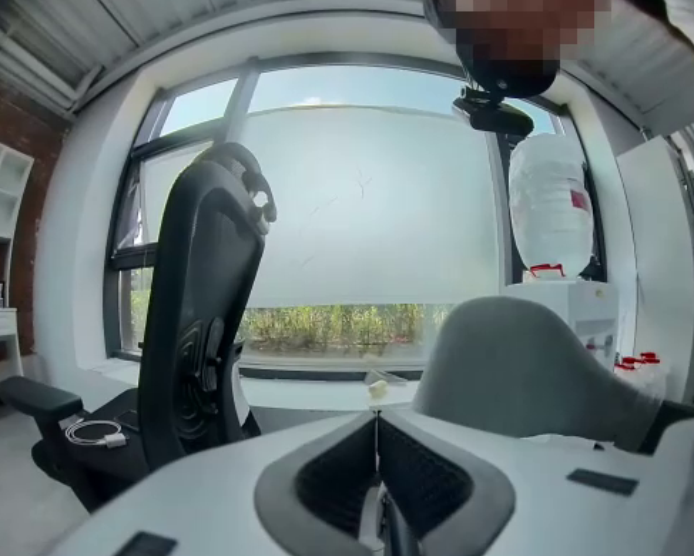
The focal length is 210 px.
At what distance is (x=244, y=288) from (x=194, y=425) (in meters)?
0.398

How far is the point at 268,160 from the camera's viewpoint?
1198 millimetres

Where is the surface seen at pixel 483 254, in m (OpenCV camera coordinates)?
(0.765, -0.148, 1.078)

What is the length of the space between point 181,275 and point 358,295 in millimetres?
861

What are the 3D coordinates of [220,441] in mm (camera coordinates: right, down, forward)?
(-286, 342, 360)

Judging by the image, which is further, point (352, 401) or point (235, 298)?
point (352, 401)

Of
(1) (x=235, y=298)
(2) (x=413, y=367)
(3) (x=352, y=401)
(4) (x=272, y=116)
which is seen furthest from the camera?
(4) (x=272, y=116)

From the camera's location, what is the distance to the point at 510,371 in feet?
0.894

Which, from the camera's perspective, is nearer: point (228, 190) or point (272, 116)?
point (228, 190)

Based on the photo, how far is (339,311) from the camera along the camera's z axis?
113.3cm

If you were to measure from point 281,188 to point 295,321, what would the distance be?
0.739 metres

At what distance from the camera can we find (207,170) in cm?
29.3

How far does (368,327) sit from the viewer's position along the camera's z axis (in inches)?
44.04

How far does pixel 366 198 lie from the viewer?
3.736 feet

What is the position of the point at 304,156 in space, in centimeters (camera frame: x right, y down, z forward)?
(-25.6, -70.9, 118.7)

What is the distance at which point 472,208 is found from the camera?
3.631 ft

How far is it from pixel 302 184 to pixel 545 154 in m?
1.099

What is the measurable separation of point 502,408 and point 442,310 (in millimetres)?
874

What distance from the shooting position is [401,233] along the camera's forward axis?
1111mm

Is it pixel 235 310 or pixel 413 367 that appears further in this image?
pixel 413 367

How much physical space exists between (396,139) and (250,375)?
1553mm

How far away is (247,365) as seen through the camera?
41.27 inches

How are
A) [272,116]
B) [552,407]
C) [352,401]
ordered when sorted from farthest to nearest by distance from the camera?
[272,116] > [352,401] > [552,407]
